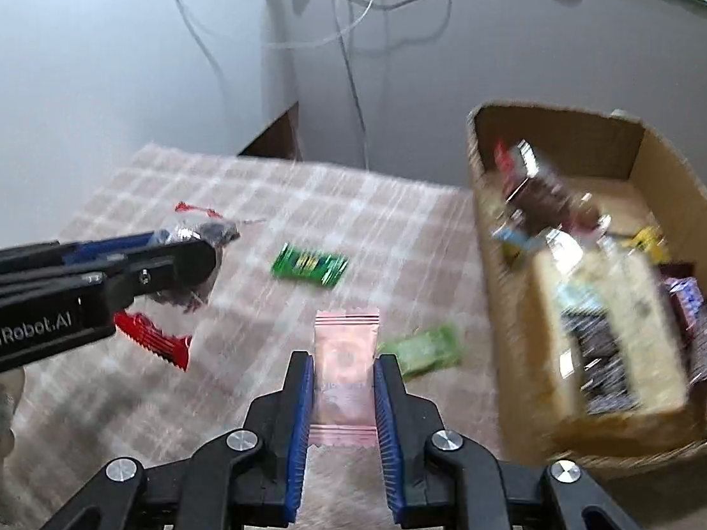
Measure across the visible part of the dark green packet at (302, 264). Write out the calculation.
Real span ~ 4.6 cm
Opposite edges: (276, 259), (342, 273)
Span in the image = sqrt((342 - 276)**2 + (273 - 259)**2) = 67 px
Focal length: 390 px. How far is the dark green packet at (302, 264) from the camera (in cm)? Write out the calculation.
Depth = focal length * real span / span in the image = 390 * 4.6 / 67 = 26.8 cm
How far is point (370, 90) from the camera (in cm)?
67.1
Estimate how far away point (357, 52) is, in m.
0.624
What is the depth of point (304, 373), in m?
0.108
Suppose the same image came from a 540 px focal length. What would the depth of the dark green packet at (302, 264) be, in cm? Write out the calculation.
Depth = focal length * real span / span in the image = 540 * 4.6 / 67 = 37.1 cm
